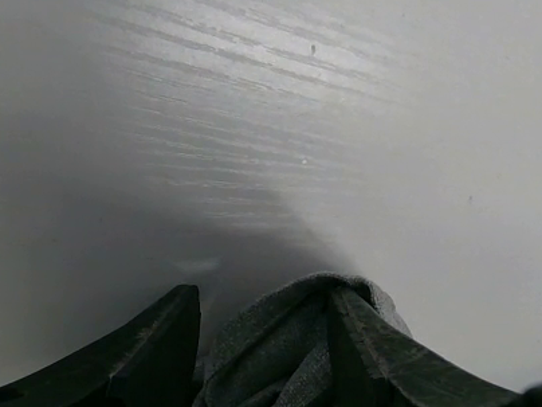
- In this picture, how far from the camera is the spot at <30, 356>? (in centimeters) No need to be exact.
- Roughly 13 cm.
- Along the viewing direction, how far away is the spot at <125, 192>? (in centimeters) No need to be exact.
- Roughly 13 cm.
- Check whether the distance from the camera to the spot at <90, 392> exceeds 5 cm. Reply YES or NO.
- YES.
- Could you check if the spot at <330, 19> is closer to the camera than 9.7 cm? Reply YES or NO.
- NO.
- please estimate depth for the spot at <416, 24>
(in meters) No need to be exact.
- Roughly 0.15 m.
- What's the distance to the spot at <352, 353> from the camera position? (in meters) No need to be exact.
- Roughly 0.10 m.
